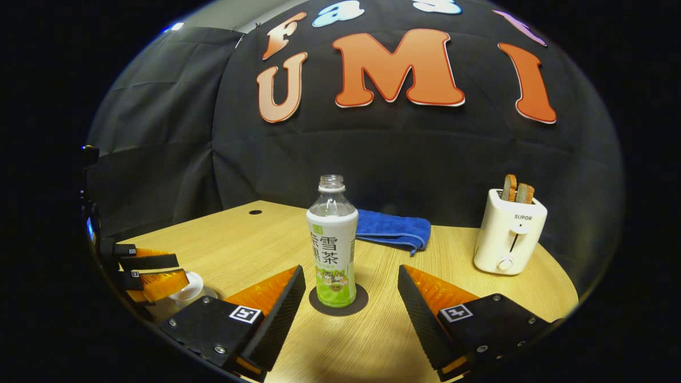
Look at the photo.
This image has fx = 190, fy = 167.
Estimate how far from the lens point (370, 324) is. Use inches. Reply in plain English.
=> It's about 6.9 inches away.
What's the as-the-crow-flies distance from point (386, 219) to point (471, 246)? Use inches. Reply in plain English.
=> Roughly 8.9 inches in a straight line.
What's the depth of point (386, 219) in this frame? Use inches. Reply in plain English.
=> Approximately 17.3 inches.
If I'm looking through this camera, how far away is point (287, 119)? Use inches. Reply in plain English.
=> It's roughly 21.7 inches from the lens.
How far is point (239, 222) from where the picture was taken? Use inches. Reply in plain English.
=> Depth: 19.9 inches.
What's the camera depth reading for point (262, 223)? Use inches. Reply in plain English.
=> Around 19.8 inches.
